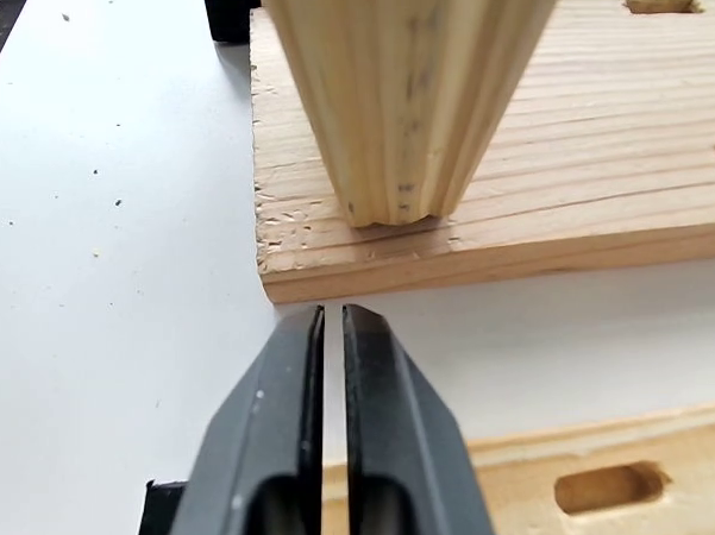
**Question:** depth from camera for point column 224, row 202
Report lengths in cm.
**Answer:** It's about 15.5 centimeters away.

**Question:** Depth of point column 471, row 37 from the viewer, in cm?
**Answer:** The camera is 6.7 centimeters from point column 471, row 37.

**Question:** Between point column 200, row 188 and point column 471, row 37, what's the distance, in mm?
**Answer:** ~128 millimeters

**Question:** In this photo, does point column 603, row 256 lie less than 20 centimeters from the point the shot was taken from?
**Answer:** yes

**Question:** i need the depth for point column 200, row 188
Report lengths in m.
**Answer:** That's 0.159 meters.

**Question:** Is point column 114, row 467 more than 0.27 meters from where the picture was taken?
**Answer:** no

